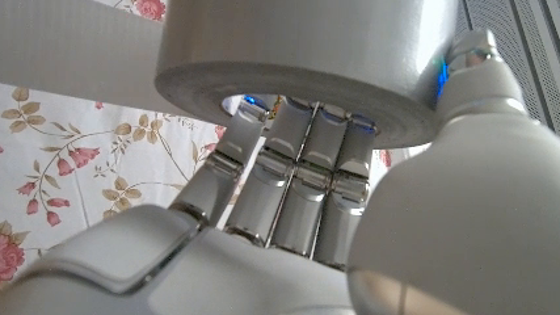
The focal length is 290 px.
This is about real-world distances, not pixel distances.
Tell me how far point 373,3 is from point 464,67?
0.035m

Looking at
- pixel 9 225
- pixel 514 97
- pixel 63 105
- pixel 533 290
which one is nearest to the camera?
pixel 533 290

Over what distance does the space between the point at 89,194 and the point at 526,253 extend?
1.695ft

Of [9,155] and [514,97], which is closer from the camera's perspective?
[514,97]

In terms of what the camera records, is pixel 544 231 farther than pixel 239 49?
No

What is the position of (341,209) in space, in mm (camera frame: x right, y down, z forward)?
(25, 19, 113)

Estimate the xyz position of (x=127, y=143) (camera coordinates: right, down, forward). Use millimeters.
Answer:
(-239, -18, 486)

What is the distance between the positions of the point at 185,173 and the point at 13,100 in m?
0.256

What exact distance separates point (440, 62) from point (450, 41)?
1.2 centimetres

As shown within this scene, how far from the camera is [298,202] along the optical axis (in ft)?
0.375

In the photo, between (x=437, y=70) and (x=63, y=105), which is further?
(x=63, y=105)

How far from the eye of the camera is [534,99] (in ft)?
3.503

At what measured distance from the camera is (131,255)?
65 mm

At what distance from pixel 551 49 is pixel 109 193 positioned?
1.465m

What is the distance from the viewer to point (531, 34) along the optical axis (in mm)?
1128

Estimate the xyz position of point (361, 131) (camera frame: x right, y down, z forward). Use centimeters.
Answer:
(3.6, -1.0, 12.7)

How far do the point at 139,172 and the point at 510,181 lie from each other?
0.501 meters

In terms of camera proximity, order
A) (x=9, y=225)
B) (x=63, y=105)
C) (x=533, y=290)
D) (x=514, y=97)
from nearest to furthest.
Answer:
(x=533, y=290) < (x=514, y=97) < (x=9, y=225) < (x=63, y=105)

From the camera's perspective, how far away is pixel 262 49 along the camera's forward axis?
0.280 ft

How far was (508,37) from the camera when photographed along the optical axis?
4.038ft

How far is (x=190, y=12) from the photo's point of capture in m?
0.098

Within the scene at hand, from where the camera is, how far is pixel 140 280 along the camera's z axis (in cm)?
6.1

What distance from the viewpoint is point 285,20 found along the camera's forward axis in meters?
0.085
